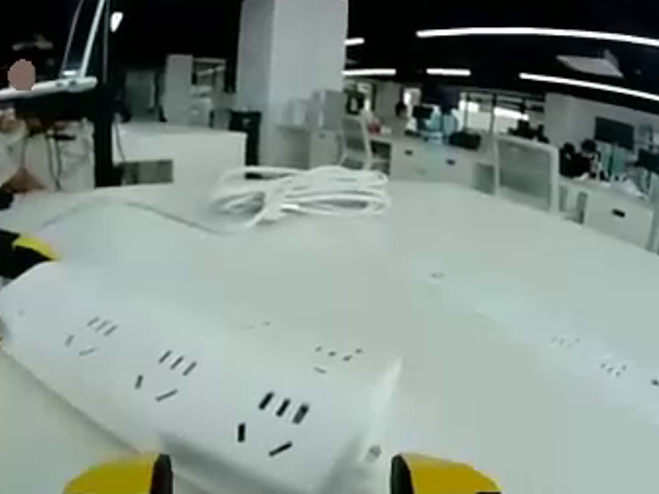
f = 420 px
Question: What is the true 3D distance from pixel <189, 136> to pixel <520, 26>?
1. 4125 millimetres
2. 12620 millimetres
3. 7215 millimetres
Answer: 1

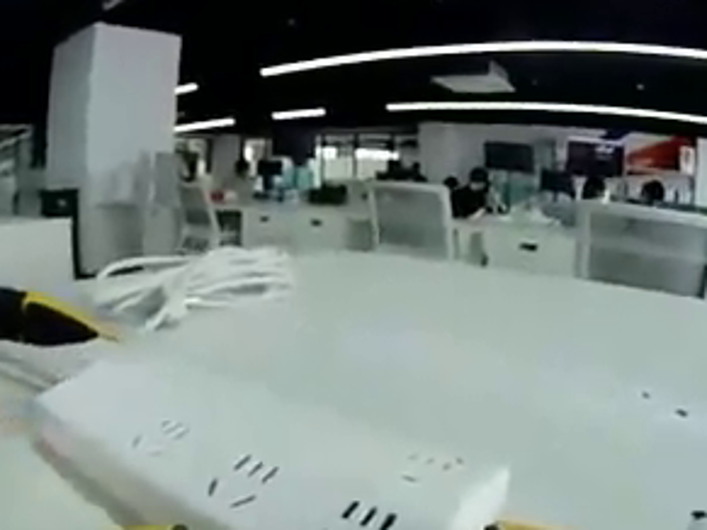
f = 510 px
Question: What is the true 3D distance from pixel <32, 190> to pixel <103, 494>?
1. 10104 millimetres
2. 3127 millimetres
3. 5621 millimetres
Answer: 3

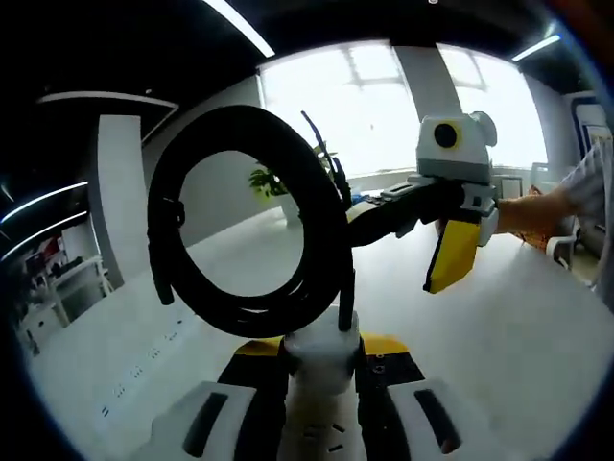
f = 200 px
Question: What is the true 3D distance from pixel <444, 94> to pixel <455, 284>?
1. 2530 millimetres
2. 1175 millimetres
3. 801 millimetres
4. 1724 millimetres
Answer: 1

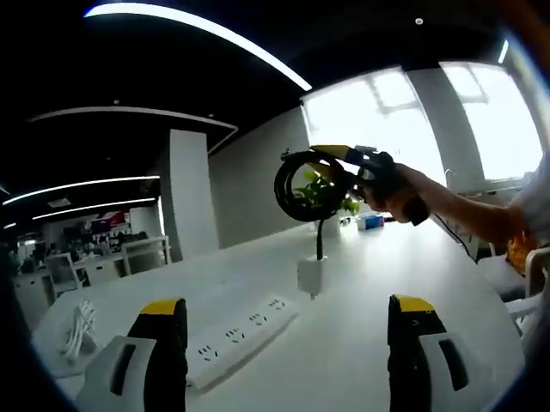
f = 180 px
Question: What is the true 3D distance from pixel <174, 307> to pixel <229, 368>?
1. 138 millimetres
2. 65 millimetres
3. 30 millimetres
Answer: 1

